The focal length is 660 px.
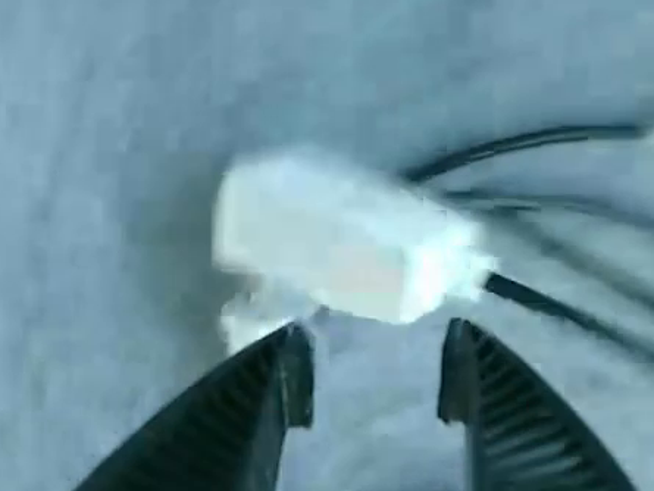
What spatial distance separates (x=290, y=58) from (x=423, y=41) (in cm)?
3.0

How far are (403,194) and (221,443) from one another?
0.077 m

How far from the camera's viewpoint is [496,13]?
145 mm

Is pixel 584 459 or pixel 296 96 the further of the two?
pixel 296 96

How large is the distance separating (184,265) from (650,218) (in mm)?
117

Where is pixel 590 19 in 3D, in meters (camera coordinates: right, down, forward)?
(0.060, -0.052, 0.147)

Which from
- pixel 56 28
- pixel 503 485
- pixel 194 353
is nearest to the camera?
pixel 503 485

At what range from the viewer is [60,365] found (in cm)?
16.5

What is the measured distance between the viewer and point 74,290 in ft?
0.525

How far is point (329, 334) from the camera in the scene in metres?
0.169

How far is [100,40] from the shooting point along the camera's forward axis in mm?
142

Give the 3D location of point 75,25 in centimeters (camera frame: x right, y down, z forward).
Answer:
(-5.2, -4.6, 14.1)

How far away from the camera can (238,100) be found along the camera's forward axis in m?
0.148

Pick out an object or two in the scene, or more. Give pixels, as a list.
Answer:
- white block (346, 244)
- black cord (529, 141)

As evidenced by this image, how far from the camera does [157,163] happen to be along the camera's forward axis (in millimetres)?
152

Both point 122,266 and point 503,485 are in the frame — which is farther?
point 122,266

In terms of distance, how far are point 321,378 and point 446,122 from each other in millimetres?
72

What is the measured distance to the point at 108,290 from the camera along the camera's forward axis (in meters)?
0.161
